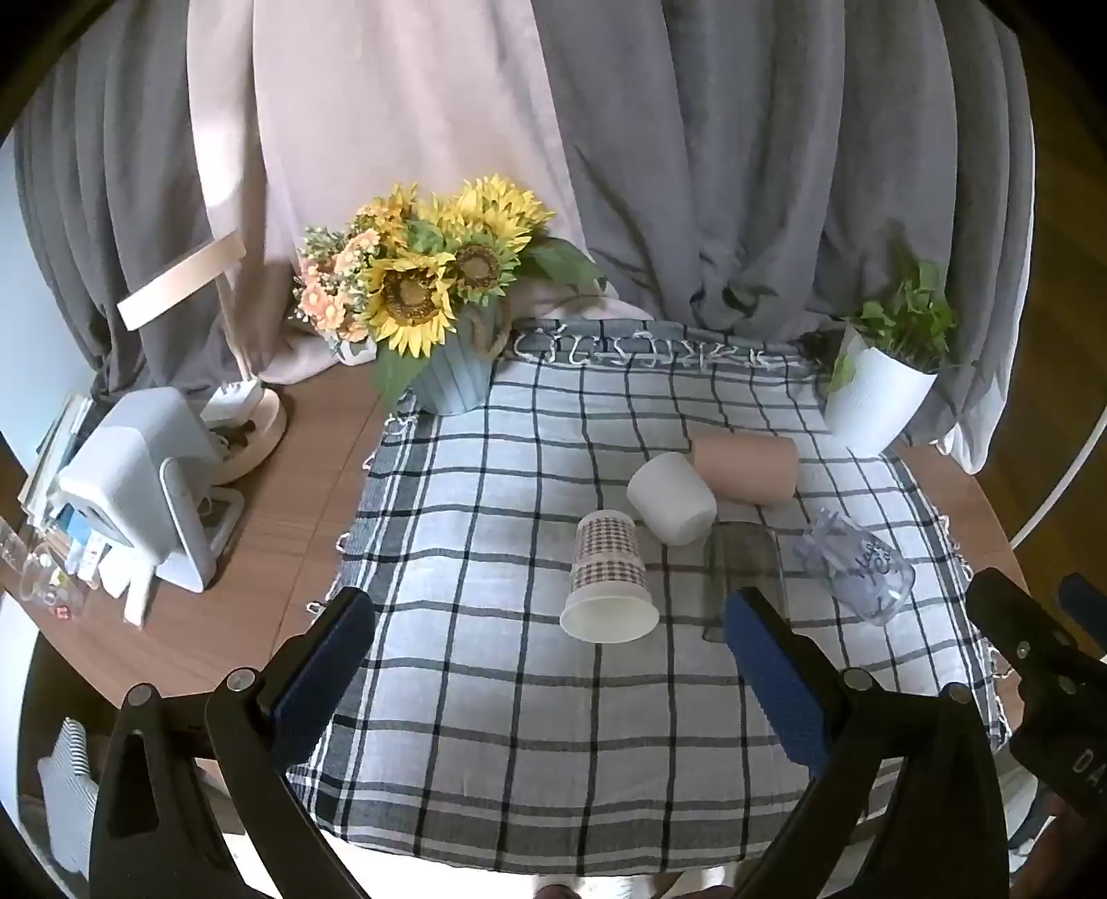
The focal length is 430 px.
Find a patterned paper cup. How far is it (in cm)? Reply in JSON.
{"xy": [608, 577], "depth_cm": 29.1}
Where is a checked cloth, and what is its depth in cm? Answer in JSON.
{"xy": [485, 761], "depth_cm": 25.6}
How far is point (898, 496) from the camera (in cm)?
40.7
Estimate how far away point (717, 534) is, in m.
0.386
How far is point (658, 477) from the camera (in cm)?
36.5
